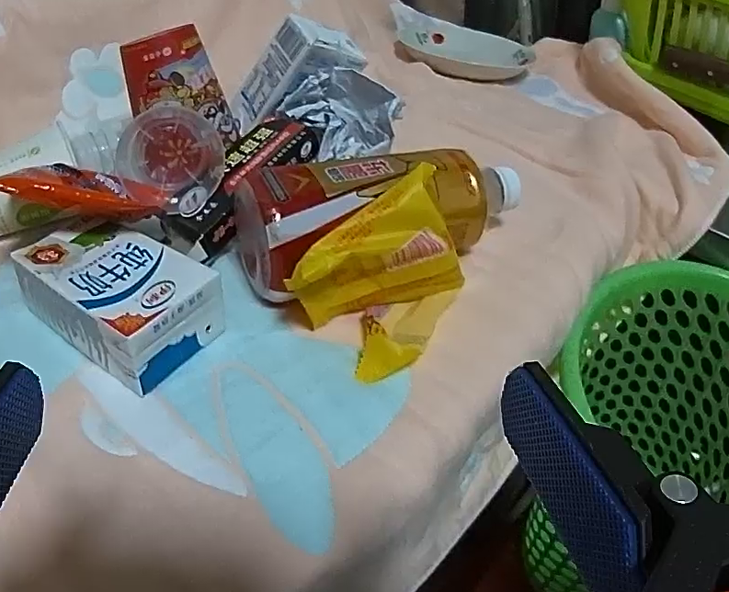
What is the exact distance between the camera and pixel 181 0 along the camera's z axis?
542mm

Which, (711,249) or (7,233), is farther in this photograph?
(711,249)

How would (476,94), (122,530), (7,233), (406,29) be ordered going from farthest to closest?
(406,29)
(476,94)
(7,233)
(122,530)

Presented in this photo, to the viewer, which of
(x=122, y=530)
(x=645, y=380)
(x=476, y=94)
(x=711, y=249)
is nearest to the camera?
(x=122, y=530)

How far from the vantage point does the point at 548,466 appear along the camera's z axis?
0.099 metres

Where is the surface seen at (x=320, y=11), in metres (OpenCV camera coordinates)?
(-0.044, -0.326, 0.594)

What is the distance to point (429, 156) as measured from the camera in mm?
330

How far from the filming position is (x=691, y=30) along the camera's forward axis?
51.0cm

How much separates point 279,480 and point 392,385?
0.075 metres

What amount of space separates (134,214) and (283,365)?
4.87 inches

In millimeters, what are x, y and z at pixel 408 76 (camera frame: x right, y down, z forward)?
(53, -234, 582)

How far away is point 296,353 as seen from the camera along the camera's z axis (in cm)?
29.1

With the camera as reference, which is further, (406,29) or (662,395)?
(406,29)

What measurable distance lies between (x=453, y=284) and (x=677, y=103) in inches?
18.53

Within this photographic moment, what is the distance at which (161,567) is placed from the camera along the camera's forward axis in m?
0.194

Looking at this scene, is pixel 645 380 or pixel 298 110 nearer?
pixel 298 110

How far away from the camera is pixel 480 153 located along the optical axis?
0.471 meters

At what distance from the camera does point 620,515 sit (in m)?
0.074

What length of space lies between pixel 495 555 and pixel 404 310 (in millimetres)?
321

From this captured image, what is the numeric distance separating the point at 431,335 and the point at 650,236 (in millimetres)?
255

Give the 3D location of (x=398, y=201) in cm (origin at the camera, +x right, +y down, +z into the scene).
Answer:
(1.7, -4.6, 27.9)

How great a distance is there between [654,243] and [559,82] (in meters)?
0.310

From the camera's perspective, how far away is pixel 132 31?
0.519 meters
